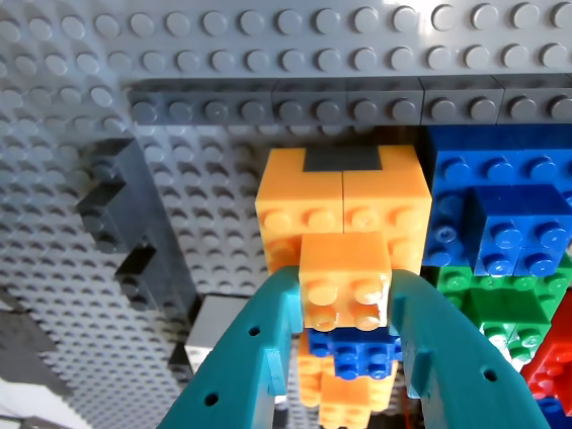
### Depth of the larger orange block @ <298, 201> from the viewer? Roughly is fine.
about 7 centimeters

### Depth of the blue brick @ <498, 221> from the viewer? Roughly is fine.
about 7 centimeters

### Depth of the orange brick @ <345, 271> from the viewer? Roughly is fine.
about 7 centimeters

